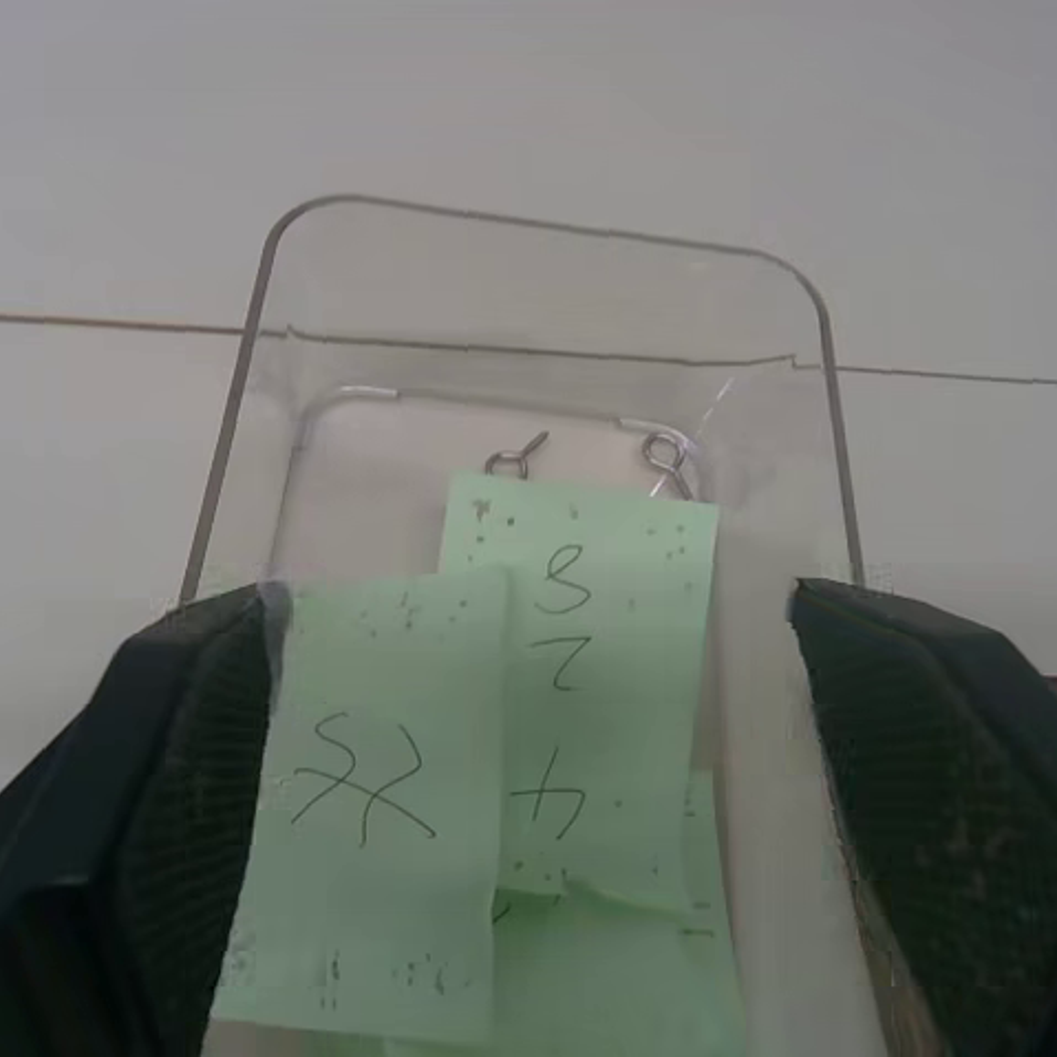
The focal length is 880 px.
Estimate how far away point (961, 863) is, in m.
0.067
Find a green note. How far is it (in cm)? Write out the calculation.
Position in the image: (612, 570)
Endpoints: (550, 893), (583, 488)
Apparent size = sqrt((583 - 550)**2 + (893 - 488)**2) = 406 px
True size ~ 8.5 cm
Depth = focal length * true size / apparent size = 880 * 8.5 / 406 = 18.4 cm
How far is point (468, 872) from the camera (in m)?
0.158
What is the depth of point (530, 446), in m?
0.221
